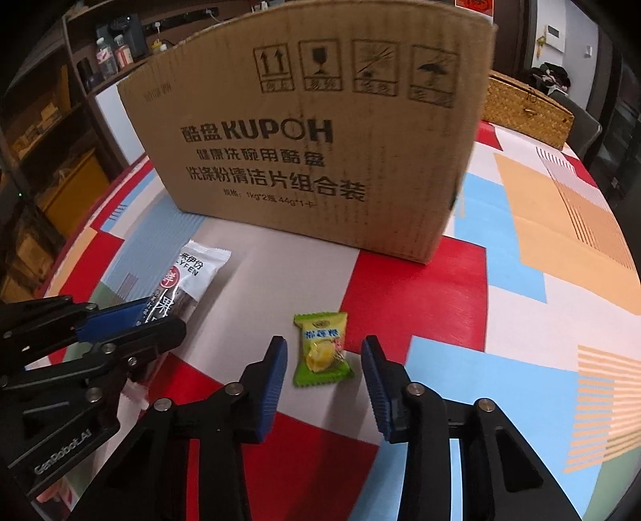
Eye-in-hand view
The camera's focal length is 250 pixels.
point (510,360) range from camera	0.115 meters
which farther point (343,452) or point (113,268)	point (113,268)
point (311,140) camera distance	0.102 meters
